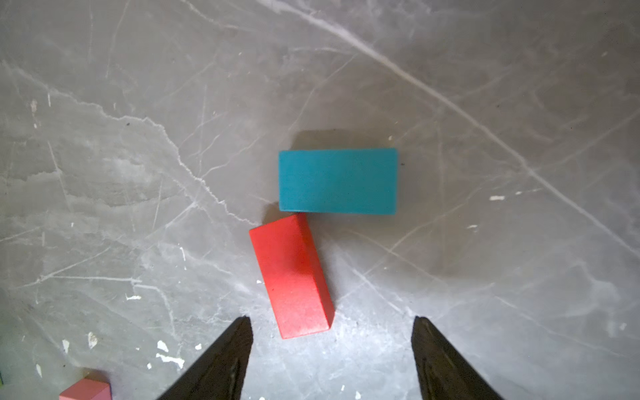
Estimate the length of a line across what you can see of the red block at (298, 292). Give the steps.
Real size ≈ 5.9 cm
Endpoints: (276, 220), (311, 334)
Apparent size = √((311 - 276)² + (334 - 220)²) = 119 px
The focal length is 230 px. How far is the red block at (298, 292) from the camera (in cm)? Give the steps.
Depth = focal length · real size / apparent size = 230 · 5.9 / 119 = 11.4 cm
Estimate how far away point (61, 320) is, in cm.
17.8
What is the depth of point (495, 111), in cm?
10.8
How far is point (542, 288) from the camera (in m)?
0.11
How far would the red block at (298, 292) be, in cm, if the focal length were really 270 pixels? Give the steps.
Depth = focal length · real size / apparent size = 270 · 5.9 / 119 = 13.4 cm
